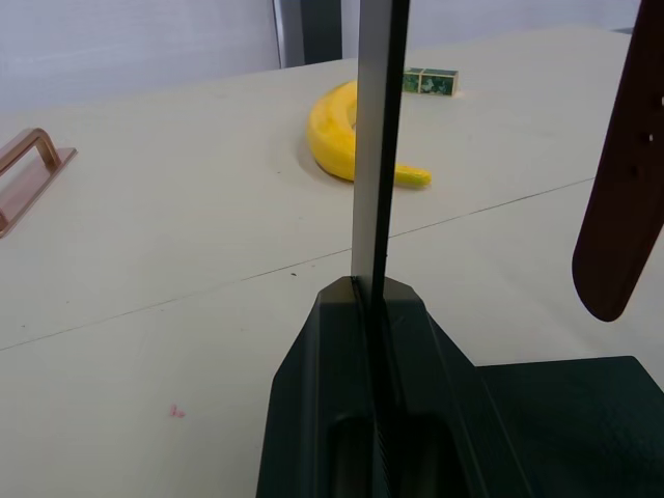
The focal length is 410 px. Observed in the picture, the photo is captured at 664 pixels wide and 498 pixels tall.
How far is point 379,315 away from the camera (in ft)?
0.24

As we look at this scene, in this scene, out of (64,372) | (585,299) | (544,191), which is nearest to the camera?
(585,299)

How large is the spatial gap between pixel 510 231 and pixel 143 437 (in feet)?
0.69

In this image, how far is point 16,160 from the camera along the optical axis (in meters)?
0.32

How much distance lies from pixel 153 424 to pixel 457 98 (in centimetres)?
39.7

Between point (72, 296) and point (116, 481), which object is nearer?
point (116, 481)

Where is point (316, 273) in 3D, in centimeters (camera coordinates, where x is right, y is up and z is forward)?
(-0.6, -1.4, 21.8)

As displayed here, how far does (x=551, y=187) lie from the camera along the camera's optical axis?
10.55 inches

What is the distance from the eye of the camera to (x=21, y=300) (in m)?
0.22

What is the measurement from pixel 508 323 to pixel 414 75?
1.054 ft

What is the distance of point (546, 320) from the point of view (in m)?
0.18

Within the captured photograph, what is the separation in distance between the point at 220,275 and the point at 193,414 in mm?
83

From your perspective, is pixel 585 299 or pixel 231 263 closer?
pixel 585 299

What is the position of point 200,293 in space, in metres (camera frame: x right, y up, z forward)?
(-0.066, -0.024, 0.211)

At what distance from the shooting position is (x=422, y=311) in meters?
0.07

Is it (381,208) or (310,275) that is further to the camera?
(310,275)

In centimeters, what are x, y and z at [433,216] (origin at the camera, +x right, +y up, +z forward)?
(6.5, 1.9, 25.2)

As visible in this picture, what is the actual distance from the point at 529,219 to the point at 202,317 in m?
0.19

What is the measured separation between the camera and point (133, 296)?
213mm

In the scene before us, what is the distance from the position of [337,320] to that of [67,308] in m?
0.20

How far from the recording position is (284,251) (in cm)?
23.5

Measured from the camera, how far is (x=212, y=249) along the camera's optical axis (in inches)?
9.50

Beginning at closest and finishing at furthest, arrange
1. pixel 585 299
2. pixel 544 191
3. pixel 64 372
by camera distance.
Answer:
pixel 585 299 → pixel 64 372 → pixel 544 191
